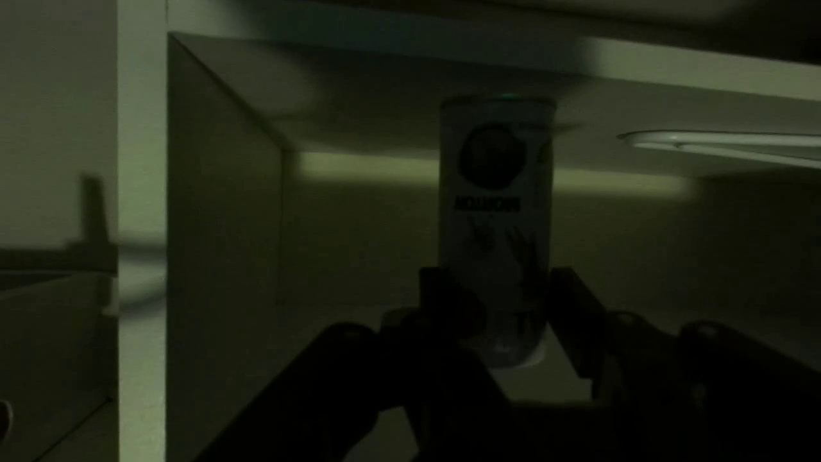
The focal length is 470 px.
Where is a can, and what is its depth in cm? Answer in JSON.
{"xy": [498, 185], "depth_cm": 15.4}
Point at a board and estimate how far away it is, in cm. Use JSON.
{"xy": [673, 64], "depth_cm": 16.2}
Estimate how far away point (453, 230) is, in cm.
16.2
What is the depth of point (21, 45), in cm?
47.5
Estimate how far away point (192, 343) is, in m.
0.17
